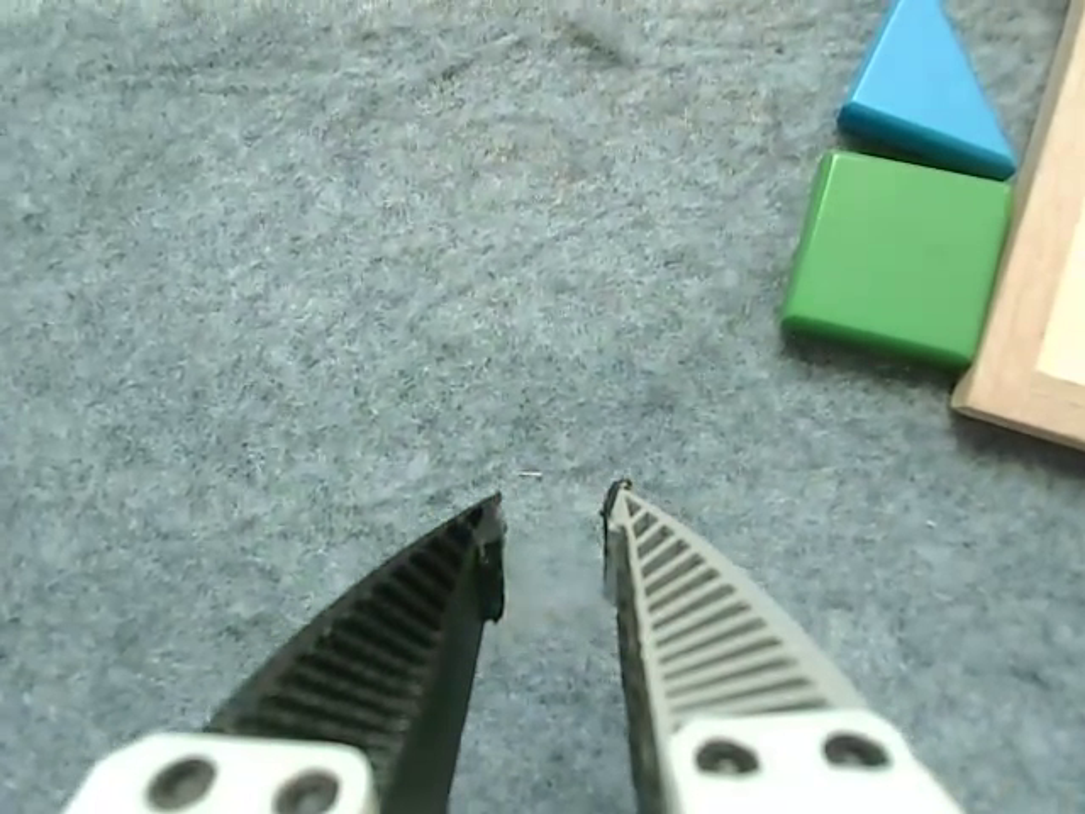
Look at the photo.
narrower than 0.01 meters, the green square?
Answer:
nope
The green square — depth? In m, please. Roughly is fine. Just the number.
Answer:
0.14
